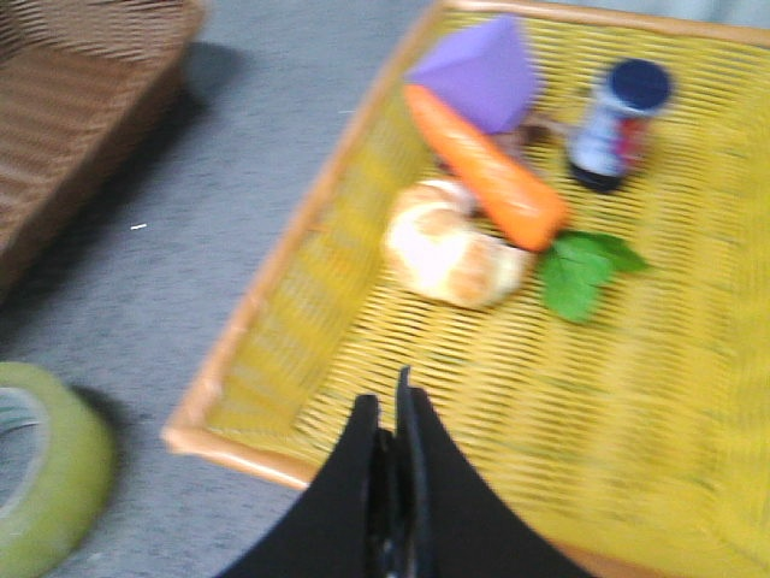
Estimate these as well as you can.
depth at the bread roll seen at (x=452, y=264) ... 34 centimeters
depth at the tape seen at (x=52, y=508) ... 29 centimeters
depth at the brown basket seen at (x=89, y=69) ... 54 centimeters
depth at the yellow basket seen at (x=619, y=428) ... 32 centimeters
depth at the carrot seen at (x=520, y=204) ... 37 centimeters
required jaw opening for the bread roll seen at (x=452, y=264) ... 5 centimeters
